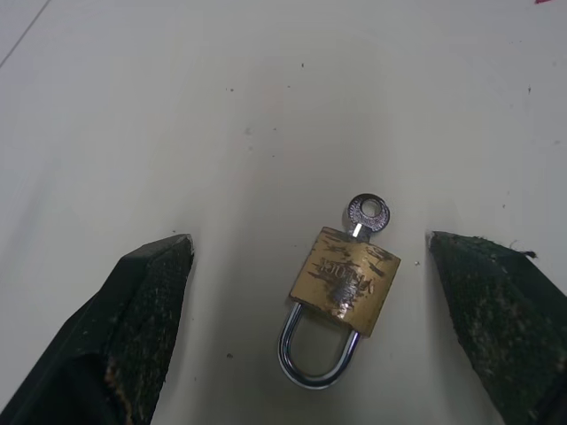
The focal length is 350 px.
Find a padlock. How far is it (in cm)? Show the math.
Position in the image: (345, 278)
Edges: (297, 383), (383, 201)
Span in the image = sqrt((383 - 297)**2 + (383 - 201)**2) = 201 px
True span ~ 5.6 cm
Depth = focal length * true span / span in the image = 350 * 5.6 / 201 = 9.8 cm
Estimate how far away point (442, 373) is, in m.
0.091
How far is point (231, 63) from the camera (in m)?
0.142
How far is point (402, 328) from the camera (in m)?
0.096
